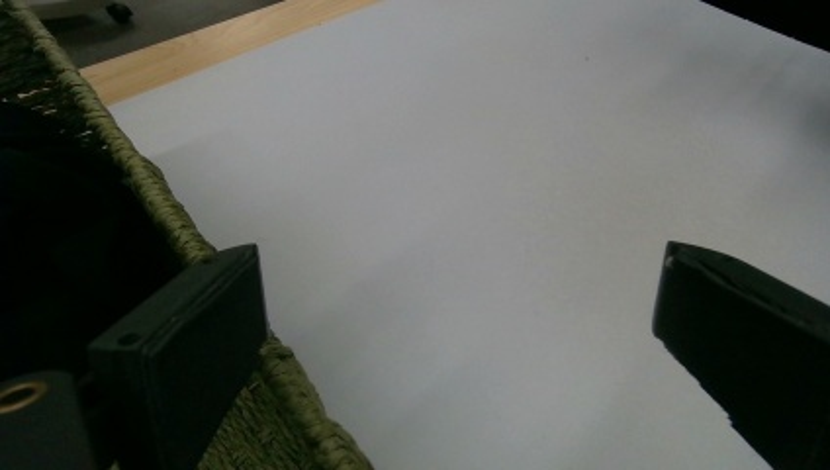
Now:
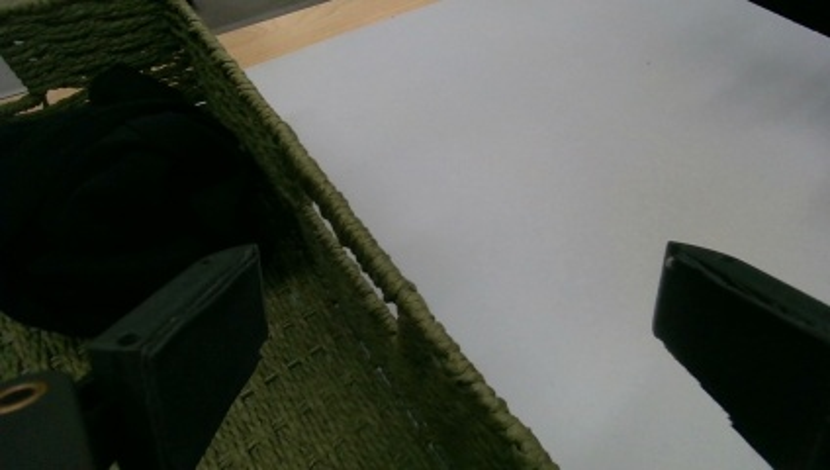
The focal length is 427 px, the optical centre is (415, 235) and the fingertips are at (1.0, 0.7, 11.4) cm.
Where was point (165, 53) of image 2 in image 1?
[32, 77]
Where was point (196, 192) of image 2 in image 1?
[57, 242]
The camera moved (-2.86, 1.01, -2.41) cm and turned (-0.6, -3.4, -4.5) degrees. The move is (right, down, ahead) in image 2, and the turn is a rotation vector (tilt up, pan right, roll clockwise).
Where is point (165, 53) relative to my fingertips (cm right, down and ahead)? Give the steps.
Match in image 1: (32, 77)
Lens distortion: small
With the camera's turn undone = (32, 77) rotated by (0.6, 3.4, 4.5) degrees = (87, 52)
Disparity in x = 87 - 165 = -78 px
Pixels from centre = 87 - 415 = -328 px
Depth = (focal length * move right - pixels from centre * move ahead) / disparity = (427 * (-2.86) - (-328) * (-2.41)) / (-78) = (-1221.22 - 790.48) / (-78) = -2011.7 / (-78) = 25.8 cm
Right of the camera ≈ -15.3 cm
Down from the camera ≈ -11.1 cm
From the fingertips = (right, down, depth) - fingertips = (-15.3, -11.1, 25.8) - (1.0, 0.7, 11.4) = (-16.3, -11.8, 14.4) cm
Between the fingers? no
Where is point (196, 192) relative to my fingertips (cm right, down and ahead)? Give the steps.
Match in image 1: (57, 242)
Lens distortion: small
With the camera's turn undone = (57, 242) rotated by (0.6, 3.4, 4.5) degrees = (99, 211)
Disparity in x = 99 - 196 = -97 px
Pixels from centre = 99 - 415 = -316 px
Depth = (focal length * move right - pixels from centre * move ahead) / disparity = (427 * (-2.86) - (-316) * (-2.41)) / (-97) = (-1221.22 - 761.56) / (-97) = -1982.78 / (-97) = 20.4 cm
Right of the camera = (x - centre x) * depth / focal length = (196 - 415) * 20.4 / 427 = -10.5 cm
Down from the camera = (y - centre y) * depth / focal length = (192 - 235) * 20.4 / 427 = -2.1 cm
From the fingertips = (right, down, depth) - fingertips = (-10.5, -2.1, 20.4) - (1.0, 0.7, 11.4) = (-11.5, -2.8, 9.0) cm
Between the fingers? no
